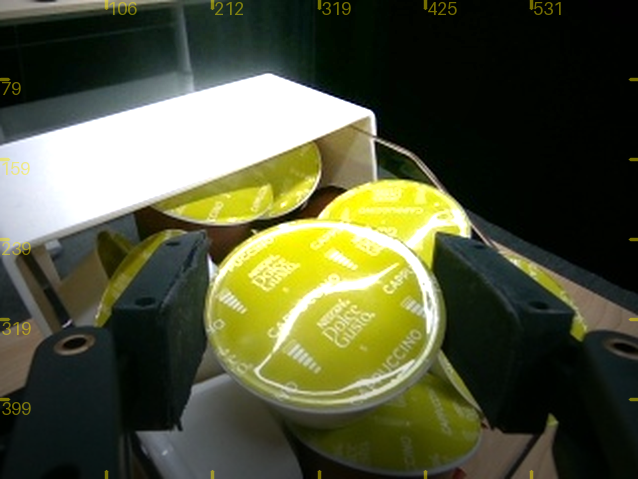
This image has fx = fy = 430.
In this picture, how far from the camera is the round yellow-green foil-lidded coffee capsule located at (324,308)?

approximately 8.7 cm

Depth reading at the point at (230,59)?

approximately 177.9 cm

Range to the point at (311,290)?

approximately 8.9 cm

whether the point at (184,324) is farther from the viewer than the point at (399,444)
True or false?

false

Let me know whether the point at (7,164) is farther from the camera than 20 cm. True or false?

false

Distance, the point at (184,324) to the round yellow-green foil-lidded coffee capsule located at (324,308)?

approximately 2.7 cm

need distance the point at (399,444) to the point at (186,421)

approximately 5.0 cm

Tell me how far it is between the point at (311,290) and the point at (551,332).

approximately 4.2 cm

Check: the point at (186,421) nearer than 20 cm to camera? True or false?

true

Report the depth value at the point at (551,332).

approximately 7.1 cm

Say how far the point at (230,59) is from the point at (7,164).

approximately 182.8 cm

